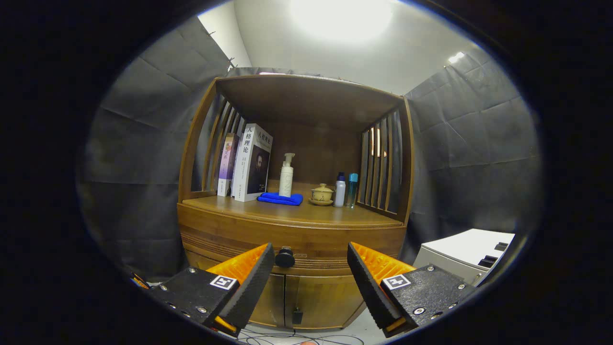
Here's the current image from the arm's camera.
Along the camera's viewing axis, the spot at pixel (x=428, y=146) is 92.5 cm out.
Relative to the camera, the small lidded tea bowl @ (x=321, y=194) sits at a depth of 52.7 cm.
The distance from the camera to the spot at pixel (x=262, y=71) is 125.2 cm.
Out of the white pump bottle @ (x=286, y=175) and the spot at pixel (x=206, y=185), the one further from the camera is the white pump bottle @ (x=286, y=175).
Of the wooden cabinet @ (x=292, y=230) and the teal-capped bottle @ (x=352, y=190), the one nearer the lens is the wooden cabinet.
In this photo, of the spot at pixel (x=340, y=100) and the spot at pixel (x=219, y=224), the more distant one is the spot at pixel (x=340, y=100).
